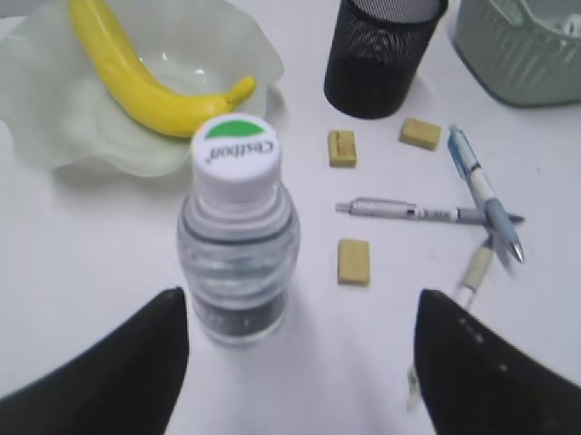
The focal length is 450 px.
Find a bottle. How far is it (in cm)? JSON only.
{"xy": [239, 228], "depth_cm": 16.1}
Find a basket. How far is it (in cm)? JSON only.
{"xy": [513, 43], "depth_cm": 37.1}
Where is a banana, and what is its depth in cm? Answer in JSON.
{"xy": [172, 113], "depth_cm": 33.4}
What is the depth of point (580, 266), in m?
0.33
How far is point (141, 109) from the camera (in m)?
0.34
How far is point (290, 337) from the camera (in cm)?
28.4
